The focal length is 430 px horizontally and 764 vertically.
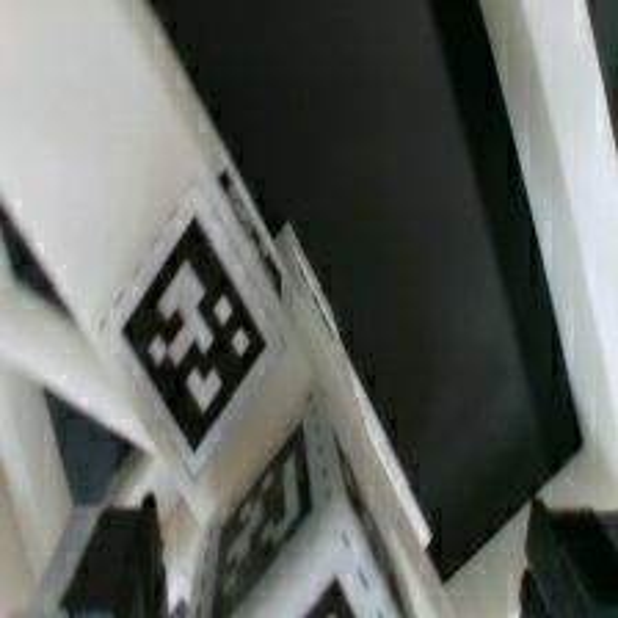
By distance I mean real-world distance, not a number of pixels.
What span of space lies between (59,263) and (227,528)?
0.140 ft

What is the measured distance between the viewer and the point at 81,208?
82 millimetres

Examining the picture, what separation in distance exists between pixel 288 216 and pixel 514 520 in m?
0.143

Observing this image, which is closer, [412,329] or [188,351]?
[188,351]

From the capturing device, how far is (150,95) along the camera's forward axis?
8.0cm

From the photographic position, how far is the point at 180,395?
0.088m

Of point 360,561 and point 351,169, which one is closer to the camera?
point 360,561

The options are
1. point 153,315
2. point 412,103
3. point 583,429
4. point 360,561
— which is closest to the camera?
point 360,561

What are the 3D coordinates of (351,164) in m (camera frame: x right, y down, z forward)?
(0.016, -0.033, 0.184)

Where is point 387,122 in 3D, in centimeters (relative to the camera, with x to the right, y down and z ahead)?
(3.1, -4.3, 18.3)

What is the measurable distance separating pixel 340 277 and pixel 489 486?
0.097m

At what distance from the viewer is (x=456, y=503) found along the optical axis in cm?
21.5

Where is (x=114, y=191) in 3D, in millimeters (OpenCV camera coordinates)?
(-37, -12, 82)

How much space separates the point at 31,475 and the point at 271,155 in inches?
4.20

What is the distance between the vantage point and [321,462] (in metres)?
0.071

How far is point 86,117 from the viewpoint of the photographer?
0.264 ft

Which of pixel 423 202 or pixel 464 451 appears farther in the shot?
pixel 464 451

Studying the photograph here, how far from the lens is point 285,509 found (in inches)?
2.80

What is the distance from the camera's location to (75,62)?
0.079 m

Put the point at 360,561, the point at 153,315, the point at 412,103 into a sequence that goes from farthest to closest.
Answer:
the point at 412,103, the point at 153,315, the point at 360,561

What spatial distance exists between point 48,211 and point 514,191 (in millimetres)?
179

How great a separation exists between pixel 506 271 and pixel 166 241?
164 mm

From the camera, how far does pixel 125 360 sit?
3.40 inches
